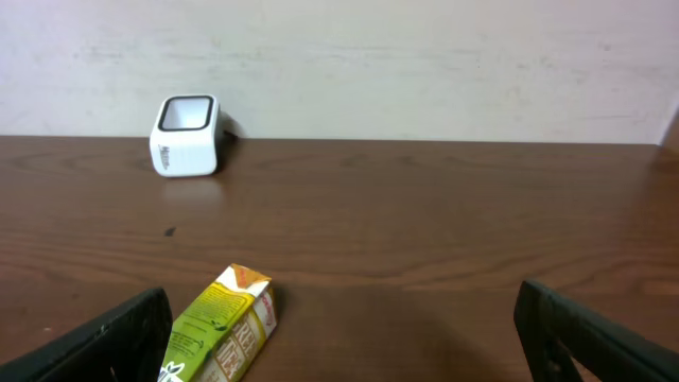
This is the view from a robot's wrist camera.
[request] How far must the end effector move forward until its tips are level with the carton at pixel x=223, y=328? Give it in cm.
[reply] 8.5
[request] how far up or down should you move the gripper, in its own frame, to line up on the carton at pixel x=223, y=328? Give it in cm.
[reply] down 9.5
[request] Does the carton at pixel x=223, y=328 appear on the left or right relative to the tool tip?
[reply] left
